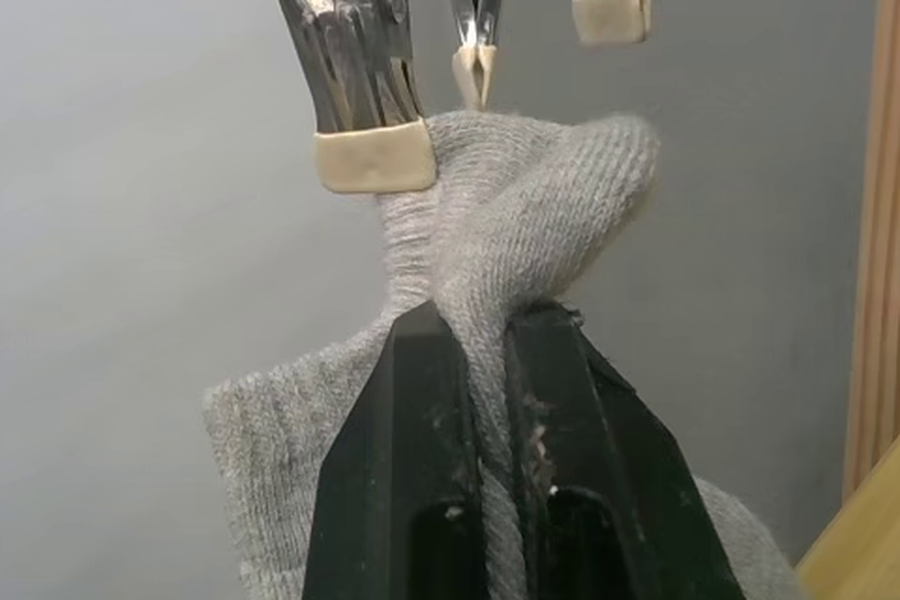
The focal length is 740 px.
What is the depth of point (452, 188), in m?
0.112
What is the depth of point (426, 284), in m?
0.106
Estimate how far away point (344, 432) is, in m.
0.080
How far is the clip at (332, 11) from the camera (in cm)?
11.3
